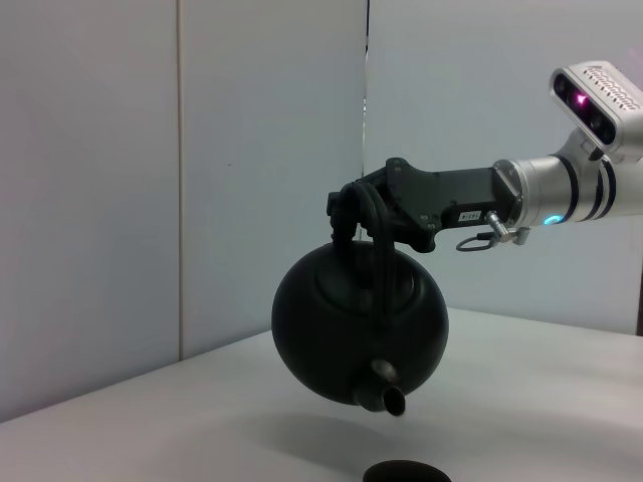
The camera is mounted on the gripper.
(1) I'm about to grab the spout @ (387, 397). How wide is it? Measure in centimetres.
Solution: 1.6 centimetres
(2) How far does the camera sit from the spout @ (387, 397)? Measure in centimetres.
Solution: 36.8 centimetres
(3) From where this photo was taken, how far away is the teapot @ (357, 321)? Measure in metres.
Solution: 0.391 metres
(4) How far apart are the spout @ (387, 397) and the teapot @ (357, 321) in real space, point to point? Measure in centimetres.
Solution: 5.1 centimetres
